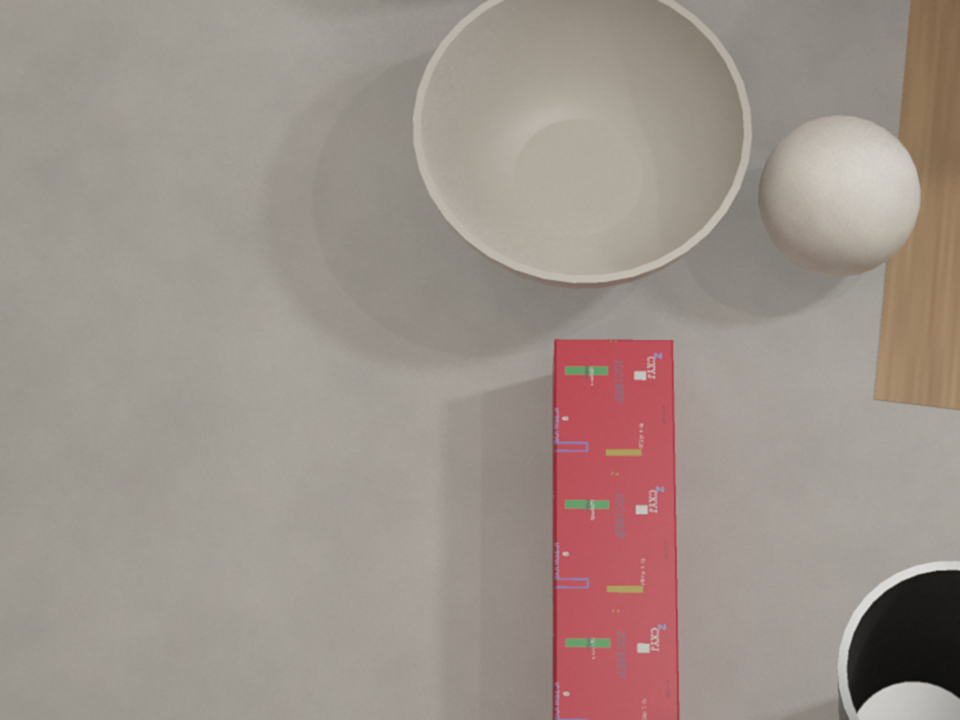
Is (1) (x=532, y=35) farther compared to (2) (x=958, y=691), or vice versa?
(1) (x=532, y=35)

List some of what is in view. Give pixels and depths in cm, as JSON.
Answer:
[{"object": "ball", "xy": [839, 195], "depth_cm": 120.2}]

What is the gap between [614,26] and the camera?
1262mm

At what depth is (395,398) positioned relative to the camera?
1.237m

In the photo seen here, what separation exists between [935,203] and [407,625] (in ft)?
0.896

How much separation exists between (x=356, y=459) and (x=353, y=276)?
0.252 ft

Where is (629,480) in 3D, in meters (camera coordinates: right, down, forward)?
(0.056, 0.045, 1.185)

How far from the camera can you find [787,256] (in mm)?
1232

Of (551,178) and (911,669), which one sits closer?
(911,669)

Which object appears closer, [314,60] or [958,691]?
[958,691]

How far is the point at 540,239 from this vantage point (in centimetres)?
125.6

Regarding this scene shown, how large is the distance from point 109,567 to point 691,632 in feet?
0.733

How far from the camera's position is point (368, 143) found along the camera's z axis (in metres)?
1.277

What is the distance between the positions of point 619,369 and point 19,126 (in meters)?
0.270

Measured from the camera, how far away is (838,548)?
121.5 cm

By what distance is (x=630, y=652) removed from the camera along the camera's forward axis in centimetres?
116.1

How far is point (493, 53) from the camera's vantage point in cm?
126.0

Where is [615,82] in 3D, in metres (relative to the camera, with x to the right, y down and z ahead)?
(0.054, -0.112, 1.274)
